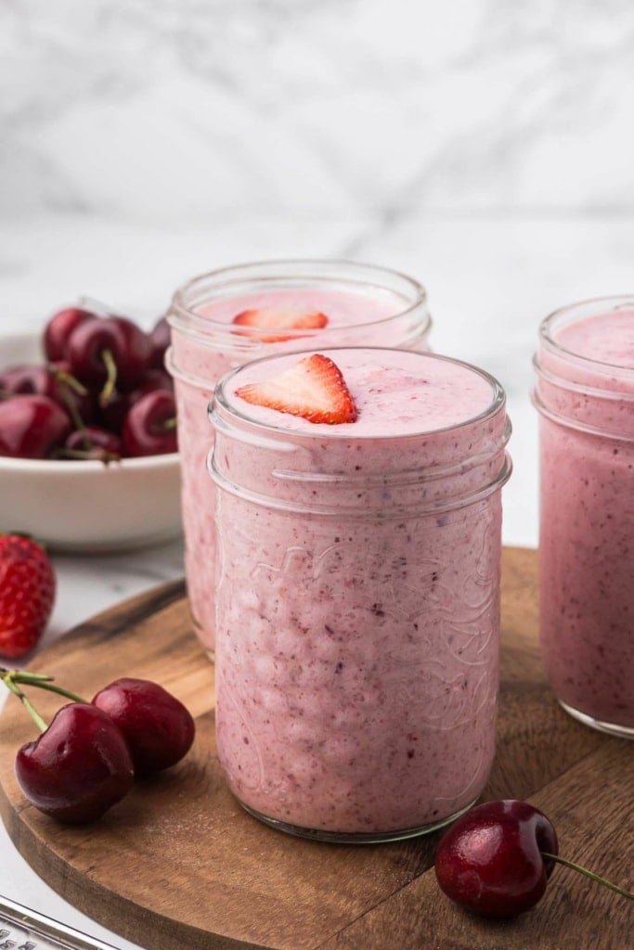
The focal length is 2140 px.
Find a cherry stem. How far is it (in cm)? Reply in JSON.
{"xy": [75, 417], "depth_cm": 70.1}
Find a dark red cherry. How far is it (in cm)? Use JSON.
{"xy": [498, 858], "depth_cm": 48.2}
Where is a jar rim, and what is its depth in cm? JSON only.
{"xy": [337, 430], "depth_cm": 48.6}
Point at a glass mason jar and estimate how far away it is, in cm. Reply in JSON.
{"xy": [361, 598], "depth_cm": 49.2}
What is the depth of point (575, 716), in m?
0.58
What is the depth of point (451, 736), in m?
0.52
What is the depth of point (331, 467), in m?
0.48
